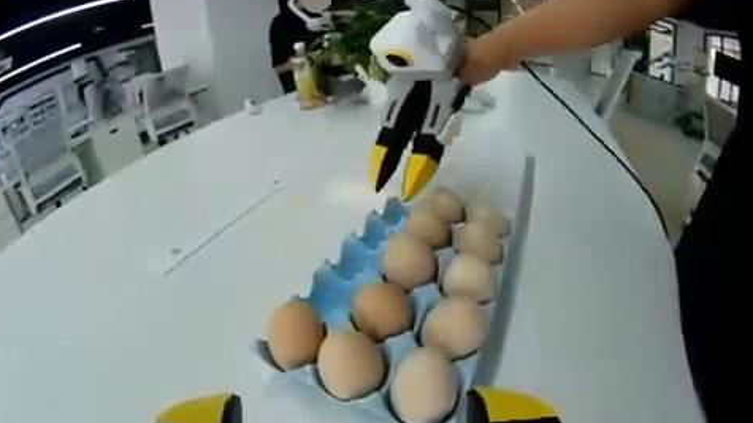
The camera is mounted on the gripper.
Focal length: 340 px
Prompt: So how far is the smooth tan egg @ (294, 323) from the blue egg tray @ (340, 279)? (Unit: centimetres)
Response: My estimate is 5.1 centimetres.

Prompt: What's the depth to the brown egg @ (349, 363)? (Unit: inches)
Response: That's 7.1 inches.

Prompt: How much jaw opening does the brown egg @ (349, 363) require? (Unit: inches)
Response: It's about 1.4 inches across.

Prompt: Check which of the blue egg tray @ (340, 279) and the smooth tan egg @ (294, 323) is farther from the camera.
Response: The blue egg tray lies farther out.

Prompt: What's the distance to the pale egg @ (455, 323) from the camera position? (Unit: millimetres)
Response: Close to 186 millimetres.

